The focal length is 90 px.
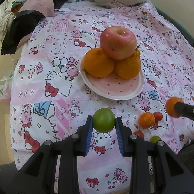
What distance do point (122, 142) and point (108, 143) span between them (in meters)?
0.132

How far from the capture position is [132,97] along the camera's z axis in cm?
22.3

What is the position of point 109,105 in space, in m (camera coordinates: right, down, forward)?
(0.030, 0.022, 0.228)

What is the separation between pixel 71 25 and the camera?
0.333m

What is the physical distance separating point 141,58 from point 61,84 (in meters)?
0.318

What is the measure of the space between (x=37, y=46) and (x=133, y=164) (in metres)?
0.412

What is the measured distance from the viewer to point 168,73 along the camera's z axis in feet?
1.003

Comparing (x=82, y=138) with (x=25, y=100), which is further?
(x=25, y=100)

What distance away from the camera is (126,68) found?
0.220 m

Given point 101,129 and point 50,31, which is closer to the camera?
point 101,129

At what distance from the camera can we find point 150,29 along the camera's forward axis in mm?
477

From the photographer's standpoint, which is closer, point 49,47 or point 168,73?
point 49,47

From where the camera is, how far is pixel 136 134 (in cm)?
18.8

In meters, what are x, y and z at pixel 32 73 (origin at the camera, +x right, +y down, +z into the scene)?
(-0.194, -0.068, 0.218)

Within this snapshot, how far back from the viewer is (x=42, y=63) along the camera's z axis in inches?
9.38

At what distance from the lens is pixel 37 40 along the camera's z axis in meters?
0.268

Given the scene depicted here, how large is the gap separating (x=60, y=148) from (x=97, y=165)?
0.146 meters

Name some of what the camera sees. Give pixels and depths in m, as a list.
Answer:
- green fruit [103, 120]: 0.108 m
- pink cartoon-print tablecloth [67, 95]: 0.214 m
- plate [133, 89]: 0.249 m
